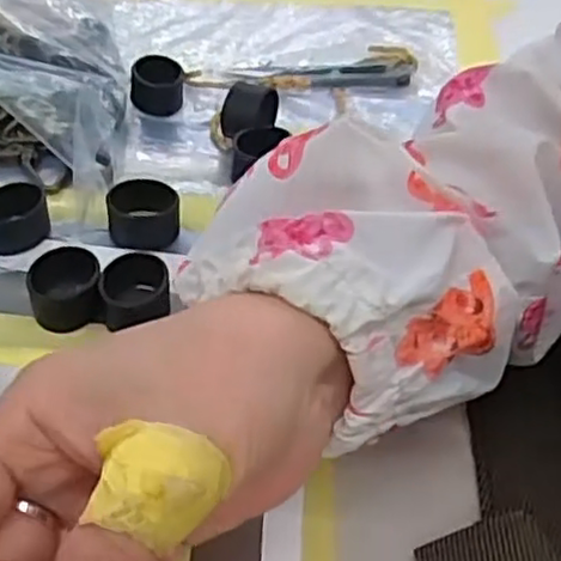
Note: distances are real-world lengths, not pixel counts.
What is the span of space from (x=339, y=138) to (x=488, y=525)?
0.121 meters

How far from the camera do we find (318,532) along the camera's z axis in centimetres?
25.1

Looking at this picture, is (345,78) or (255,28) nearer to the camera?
(345,78)

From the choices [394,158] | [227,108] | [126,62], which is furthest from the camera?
[126,62]

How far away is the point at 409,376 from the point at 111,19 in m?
0.365

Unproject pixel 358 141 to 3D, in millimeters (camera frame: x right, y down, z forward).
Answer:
(21, -38, 229)

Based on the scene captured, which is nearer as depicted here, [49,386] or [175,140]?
[49,386]

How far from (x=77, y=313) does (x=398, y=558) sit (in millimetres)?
142

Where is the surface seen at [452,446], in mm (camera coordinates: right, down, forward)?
(57, 56, 275)

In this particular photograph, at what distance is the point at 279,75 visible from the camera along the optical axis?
44.4 cm

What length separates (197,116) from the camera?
1.366 ft

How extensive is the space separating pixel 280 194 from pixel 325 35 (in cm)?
29.1

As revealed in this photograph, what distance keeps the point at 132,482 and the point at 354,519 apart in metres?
0.108

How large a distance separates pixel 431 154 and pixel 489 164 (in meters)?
0.020

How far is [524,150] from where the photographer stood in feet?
0.836

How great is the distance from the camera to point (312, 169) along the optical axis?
0.765 ft

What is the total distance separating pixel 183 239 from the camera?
34.7 cm

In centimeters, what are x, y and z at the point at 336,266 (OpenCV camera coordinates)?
(1.4, -0.4, 20.9)

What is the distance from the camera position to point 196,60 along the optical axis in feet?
1.597

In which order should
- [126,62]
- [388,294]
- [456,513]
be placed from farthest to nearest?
[126,62] > [456,513] > [388,294]

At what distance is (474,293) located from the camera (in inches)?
8.78

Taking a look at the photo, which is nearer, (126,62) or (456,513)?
(456,513)

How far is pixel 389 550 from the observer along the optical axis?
0.816 feet
